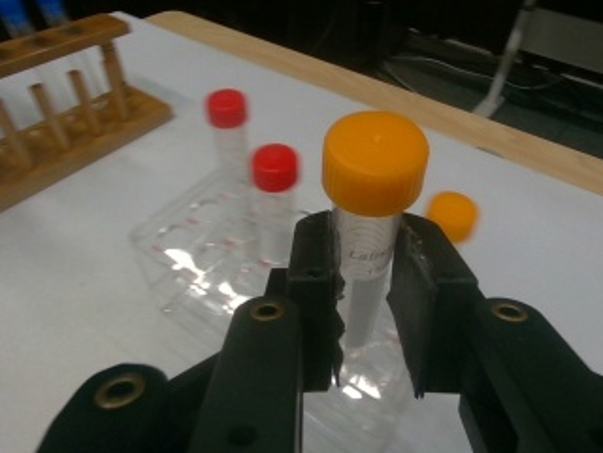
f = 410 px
Which lies at the greater depth: point (349, 257) or point (434, 427)? Reply in plain English. Looks like point (434, 427).
Which lies at the greater depth: the orange-capped tube at (374, 201) or point (553, 172)? Reply in plain English. Looks like point (553, 172).
Which lies at the greater depth: point (423, 233) or point (144, 153)? Reply in plain English. Looks like point (144, 153).
Which lies at the greater depth: point (134, 323) or point (315, 187)? Reply in plain English. Looks like point (315, 187).
